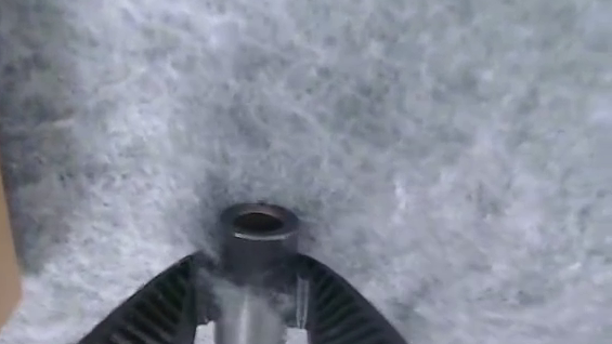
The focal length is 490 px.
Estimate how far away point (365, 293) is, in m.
0.123
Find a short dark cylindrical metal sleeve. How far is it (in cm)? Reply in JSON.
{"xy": [259, 232], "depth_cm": 10.4}
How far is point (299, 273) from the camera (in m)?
0.111
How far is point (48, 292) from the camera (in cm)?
12.4
